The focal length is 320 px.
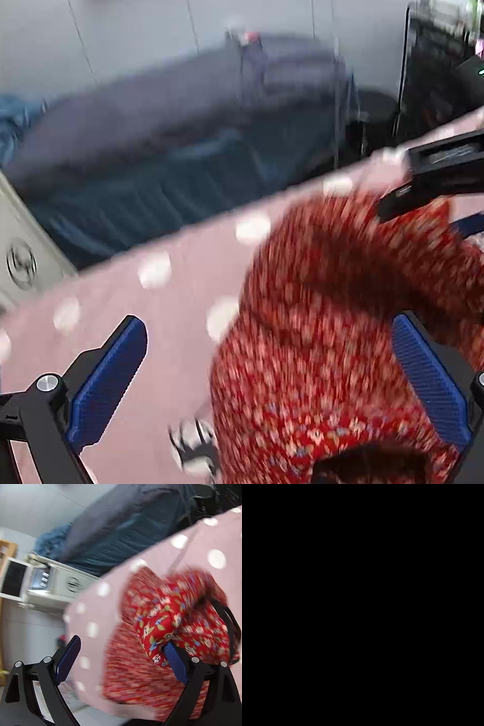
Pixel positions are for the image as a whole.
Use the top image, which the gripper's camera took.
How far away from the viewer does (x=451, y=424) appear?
0.065 metres

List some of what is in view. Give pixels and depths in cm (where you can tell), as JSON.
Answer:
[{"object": "pink polka-dot table cover", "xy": [144, 317]}, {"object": "dark blue cover", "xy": [176, 144], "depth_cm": 104.2}, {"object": "red floral garment", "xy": [349, 343]}]

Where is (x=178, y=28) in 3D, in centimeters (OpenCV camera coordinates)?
(-32.8, -102.8, 131.0)

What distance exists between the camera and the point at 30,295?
77.6cm

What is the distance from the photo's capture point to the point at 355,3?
1.280m

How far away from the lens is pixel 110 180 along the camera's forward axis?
1121 millimetres

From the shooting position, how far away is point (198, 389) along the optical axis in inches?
17.64

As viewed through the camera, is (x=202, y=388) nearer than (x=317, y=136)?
Yes

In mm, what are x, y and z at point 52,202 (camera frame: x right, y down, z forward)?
(-788, -154, 1172)

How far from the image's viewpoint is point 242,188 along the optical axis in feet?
4.015

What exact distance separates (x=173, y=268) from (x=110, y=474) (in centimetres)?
39.1

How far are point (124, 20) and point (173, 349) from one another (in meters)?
1.501

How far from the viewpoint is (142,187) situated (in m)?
1.157

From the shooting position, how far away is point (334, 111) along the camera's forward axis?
1.014m

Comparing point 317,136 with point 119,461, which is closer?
point 119,461

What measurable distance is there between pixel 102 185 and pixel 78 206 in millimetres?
166

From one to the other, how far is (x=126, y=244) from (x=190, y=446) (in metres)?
1.100
